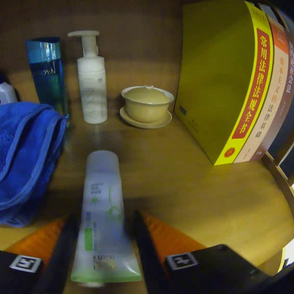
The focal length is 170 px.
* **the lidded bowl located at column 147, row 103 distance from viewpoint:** 0.27 meters
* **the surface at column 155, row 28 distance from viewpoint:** 0.24 meters
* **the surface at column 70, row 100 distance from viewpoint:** 0.31 meters
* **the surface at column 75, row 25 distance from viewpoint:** 0.20 meters
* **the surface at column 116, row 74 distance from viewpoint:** 0.29 meters
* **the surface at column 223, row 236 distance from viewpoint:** 0.15 meters
